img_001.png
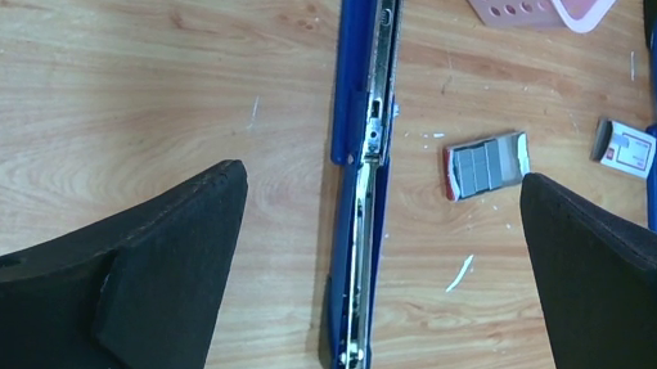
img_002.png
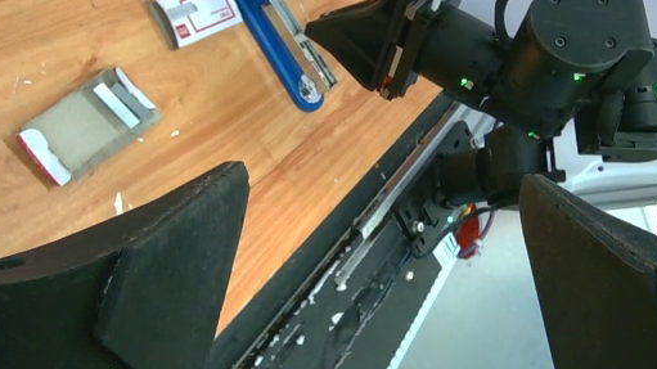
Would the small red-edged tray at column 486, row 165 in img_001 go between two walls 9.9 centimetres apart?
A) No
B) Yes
B

